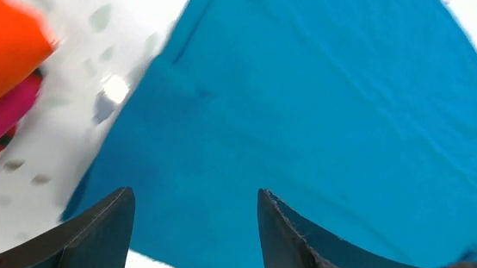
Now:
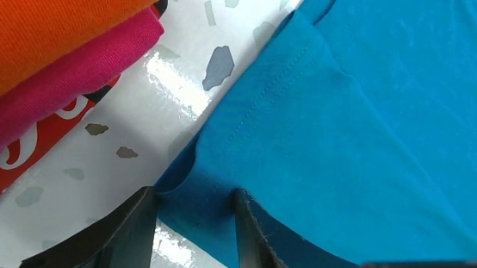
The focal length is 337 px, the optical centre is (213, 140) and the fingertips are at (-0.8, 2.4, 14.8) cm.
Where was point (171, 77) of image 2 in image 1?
[67, 119]
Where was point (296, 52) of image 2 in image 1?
[162, 86]
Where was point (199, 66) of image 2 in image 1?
[88, 108]
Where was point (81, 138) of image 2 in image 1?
[1, 172]
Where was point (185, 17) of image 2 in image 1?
[71, 73]
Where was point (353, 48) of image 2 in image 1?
[210, 75]
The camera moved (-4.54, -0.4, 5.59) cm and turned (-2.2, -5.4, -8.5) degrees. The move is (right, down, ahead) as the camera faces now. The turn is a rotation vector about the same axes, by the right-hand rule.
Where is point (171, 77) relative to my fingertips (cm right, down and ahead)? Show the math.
Same point in image 1: (67, 119)
Lens distortion: small
Without the rotation = (67, 119) rotated by (2.2, 5.4, 8.5) degrees = (108, 89)
Parallax in x = 108 - 171 = -63 px
Pixels from centre = 108 - 213 = -105 px
Depth = (focal length * move right - pixels from centre * move ahead) / parallax = (337 * (-4.54) - (-105) * 5.59) / (-63) = (-1529.98 - (-586.95)) / (-63) = -943.03 / (-63) = 15.0 cm
Right of the camera = (x - centre x) * depth / focal length = (171 - 213) * 15.0 / 337 = -1.9 cm
Down from the camera = (y - centre y) * depth / focal length = (77 - 140) * 15.0 / 337 = -2.8 cm
Offset = (right, down, depth) - fingertips = (-1.9, -2.8, 15.0) - (-0.8, 2.4, 14.8) = (-1.1, -5.2, 0.2) cm
Is that point where the fingertips would close? no
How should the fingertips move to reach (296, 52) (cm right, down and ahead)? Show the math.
Same point in image 1: (162, 86)
Lens distortion: small
Without the rotation = (162, 86) rotated by (2.2, 5.4, 8.5) degrees = (203, 69)
Parallax in x = 203 - 296 = -93 px
Pixels from centre = 203 - 213 = -10 px
Depth = (focal length * move right - pixels from centre * move ahead) / parallax = (337 * (-4.54) - (-10) * 5.59) / (-93) = (-1529.98 - (-55.9)) / (-93) = -1474.08 / (-93) = 15.9 cm
Right of the camera = (x - centre x) * depth / focal length = (296 - 213) * 15.9 / 337 = 3.9 cm
Down from the camera = (y - centre y) * depth / focal length = (52 - 140) * 15.9 / 337 = -4.2 cm
Offset = (right, down, depth) - fingertips = (3.9, -4.2, 15.9) - (-0.8, 2.4, 14.8) = (4.7, -6.6, 1.1) cm
Is that point where the fingertips would close? no
